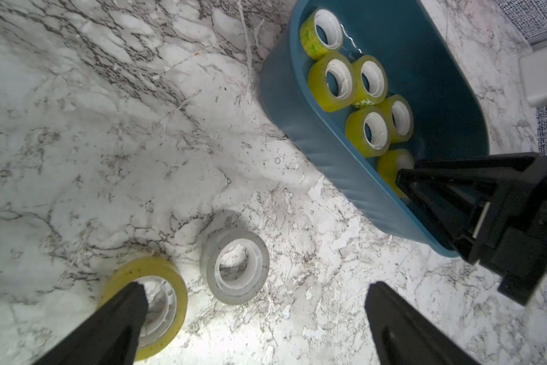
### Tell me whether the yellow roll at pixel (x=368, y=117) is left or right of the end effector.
right

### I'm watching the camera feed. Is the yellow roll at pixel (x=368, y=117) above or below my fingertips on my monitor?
Above

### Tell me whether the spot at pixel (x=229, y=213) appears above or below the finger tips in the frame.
Above

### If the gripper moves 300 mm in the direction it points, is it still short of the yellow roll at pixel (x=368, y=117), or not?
Nope

